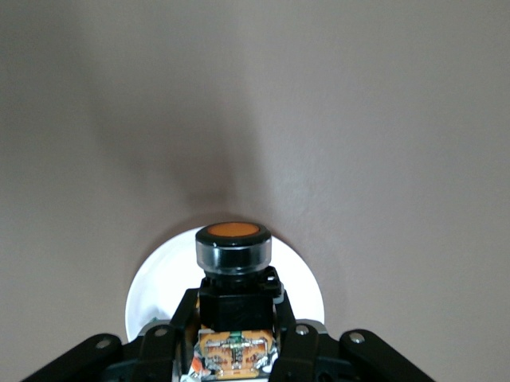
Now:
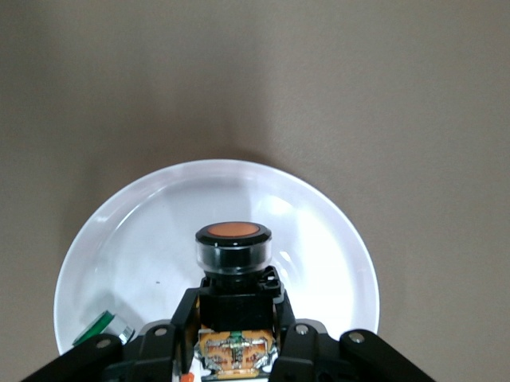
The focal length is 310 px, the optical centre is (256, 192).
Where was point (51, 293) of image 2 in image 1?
[120, 307]
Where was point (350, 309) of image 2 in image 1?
[311, 312]
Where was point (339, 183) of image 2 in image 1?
[299, 230]
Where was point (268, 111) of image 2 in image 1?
[250, 187]
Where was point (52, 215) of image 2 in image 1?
[119, 258]
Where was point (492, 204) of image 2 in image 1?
[405, 237]
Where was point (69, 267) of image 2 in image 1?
[133, 291]
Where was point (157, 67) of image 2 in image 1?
[179, 166]
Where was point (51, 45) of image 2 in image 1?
[117, 158]
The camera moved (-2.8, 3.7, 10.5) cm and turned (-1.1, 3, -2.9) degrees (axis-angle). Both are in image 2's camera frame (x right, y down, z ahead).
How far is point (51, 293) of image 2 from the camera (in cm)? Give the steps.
Match in image 1: (120, 307)
Lens distortion: small
With the camera's turn undone = (120, 307) rotated by (1.1, -3, 2.9) degrees = (96, 296)
Shift in x = 96 − 51 = 45 px
Pixels from centre = 96 − 256 = -160 px
Depth = (focal length × move right − pixels from centre × move ahead) ÷ shift = (310 × (-2.8) − (-160) × 10.5) ÷ 45 = (-868 − (-1680)) ÷ 45 = 812 ÷ 45 = 18.0 cm
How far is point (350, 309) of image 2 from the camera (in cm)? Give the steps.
Match in image 1: (311, 312)
Lens distortion: small
With the camera's turn undone = (311, 312) rotated by (1.1, -3, 2.9) degrees = (288, 307)
Shift in x = 288 − 350 = -62 px
Pixels from centre = 288 − 256 = 32 px
Depth = (focal length × move right − pixels from centre × move ahead) ÷ shift = (310 × (-2.8) − 32 × 10.5) ÷ (-62) = (-868 − 336) ÷ (-62) = -1204 ÷ (-62) = 19.4 cm
